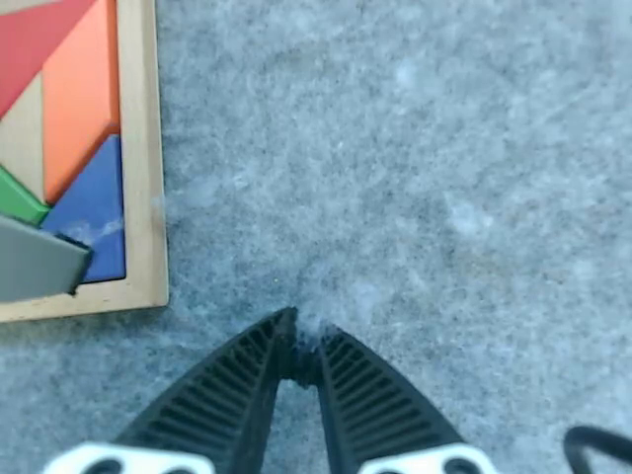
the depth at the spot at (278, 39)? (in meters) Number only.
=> 0.149
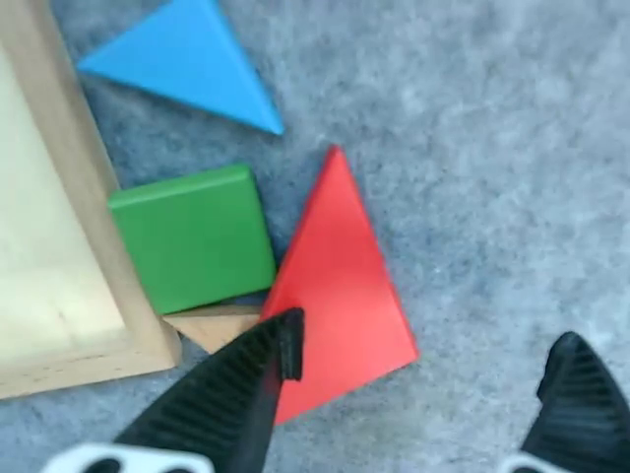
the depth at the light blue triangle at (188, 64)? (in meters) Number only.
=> 0.093
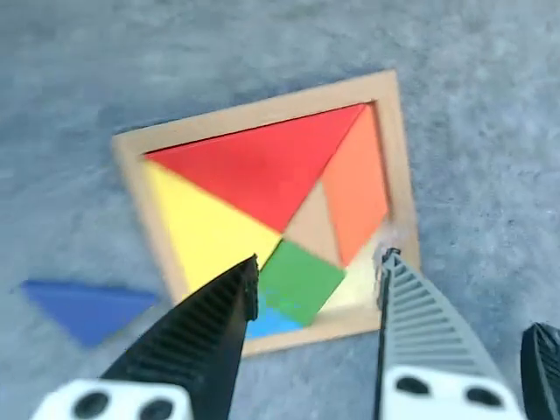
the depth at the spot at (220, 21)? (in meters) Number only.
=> 0.160
